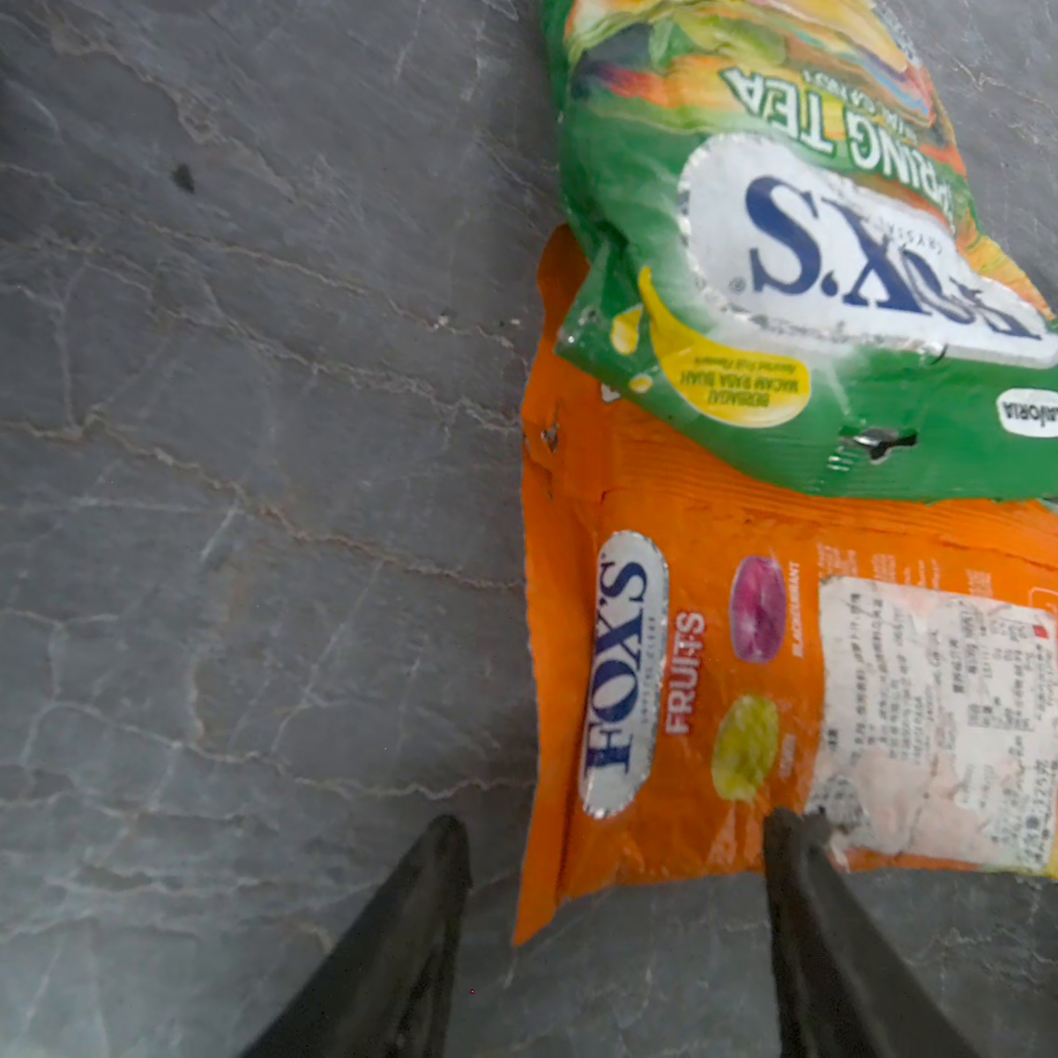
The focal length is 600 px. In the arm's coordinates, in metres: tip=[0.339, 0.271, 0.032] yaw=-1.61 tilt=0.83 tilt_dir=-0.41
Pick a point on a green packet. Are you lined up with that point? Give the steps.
Green packet: at (803, 306)
Going straight down, the gripper lands at: (604, 849)
Offset right in the image ≈ 0.026 m
Offset up in the image ≈ 0.080 m
Image right, in the arm's axes = (cos(yaw), sin(yaw)) = (cos(-1.61), sin(-1.61)) = (-0.039, -0.999)
Image up, in the arm's axes = (-sin(yaw), cos(yaw)) = (0.999, -0.039)
Move = offset right × image right + offset up × image up = 0.026 × (-0.039, -0.999) + 0.080 × (0.999, -0.039) = (0.079, -0.029) m
Target = tip + move = (0.339, 0.271) + (0.079, -0.029) = (0.418, 0.242) m
Length of the move = √(0.079² + (-0.029)²) = 0.084 m
Lined up (within 0.02 m)? 0.084 ≥ 0.02, so no
